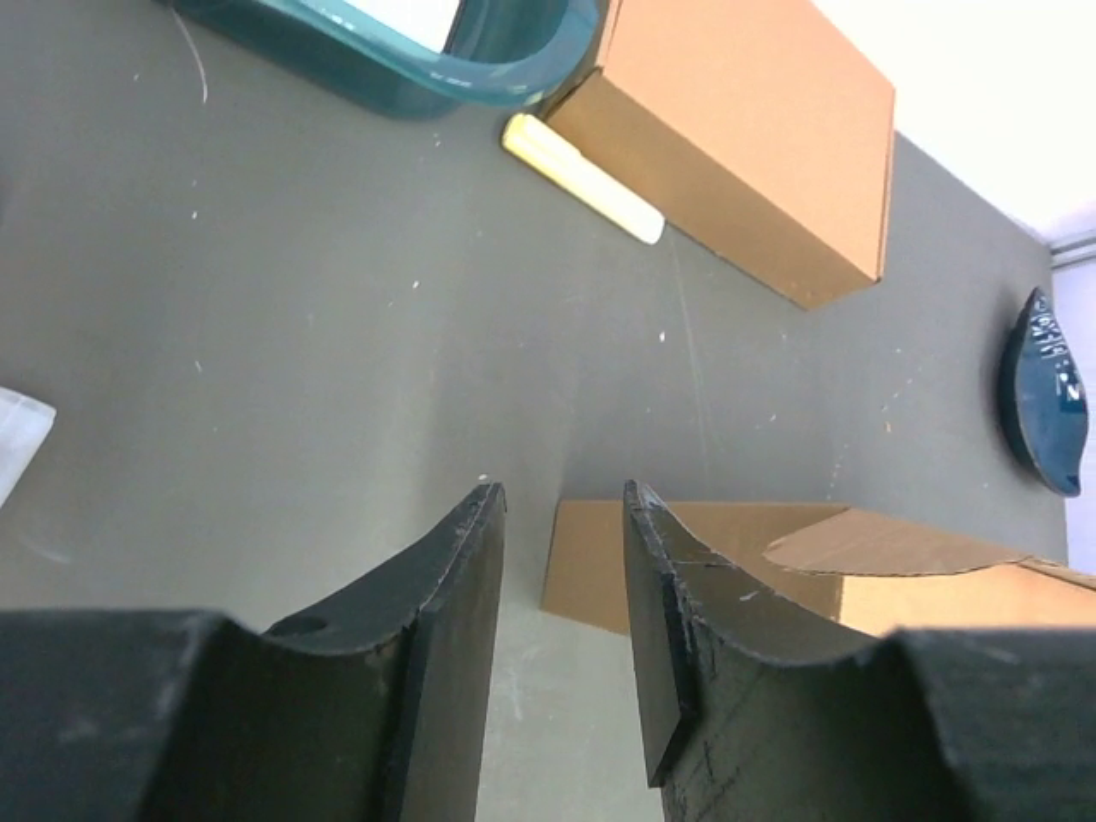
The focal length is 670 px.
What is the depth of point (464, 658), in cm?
9.1
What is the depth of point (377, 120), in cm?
35.0
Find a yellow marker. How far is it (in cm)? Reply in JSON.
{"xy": [531, 141], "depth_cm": 38.1}
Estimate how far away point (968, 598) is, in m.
0.260
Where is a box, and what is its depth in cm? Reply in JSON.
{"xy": [737, 112], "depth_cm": 41.4}
